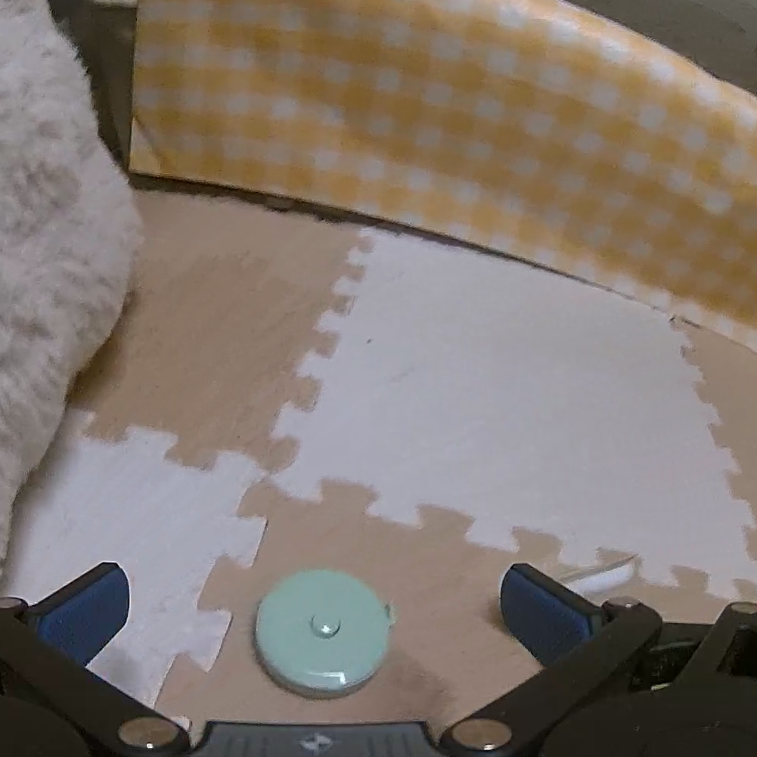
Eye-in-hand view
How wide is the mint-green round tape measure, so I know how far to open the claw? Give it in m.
~0.048 meters
